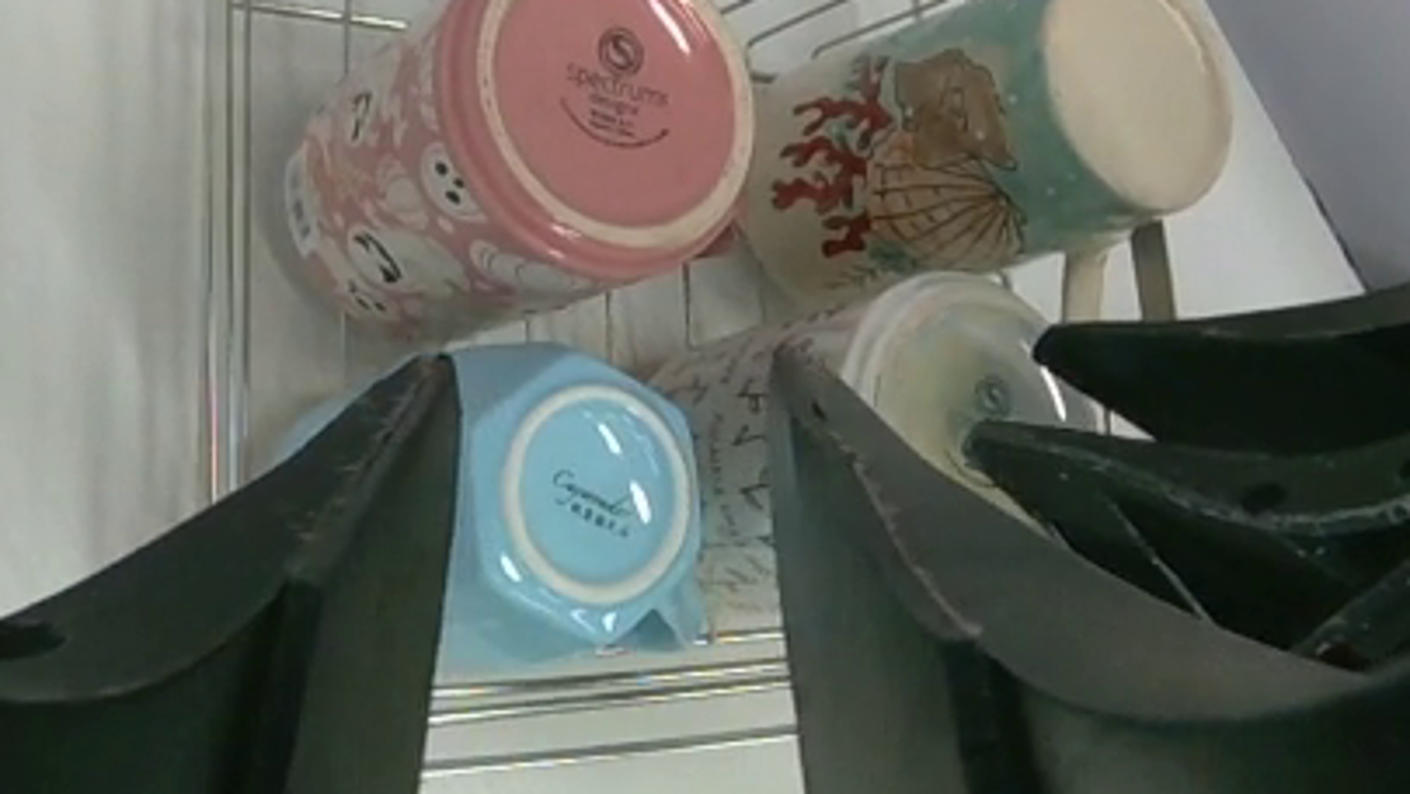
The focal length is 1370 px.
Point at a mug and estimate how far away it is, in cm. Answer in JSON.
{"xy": [1049, 116], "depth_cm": 35.7}
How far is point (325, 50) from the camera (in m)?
0.440
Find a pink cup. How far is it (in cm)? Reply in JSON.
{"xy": [537, 151], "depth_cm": 30.2}
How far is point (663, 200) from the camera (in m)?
0.317
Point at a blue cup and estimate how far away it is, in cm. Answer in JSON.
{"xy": [576, 471], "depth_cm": 29.7}
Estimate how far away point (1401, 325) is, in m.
0.280
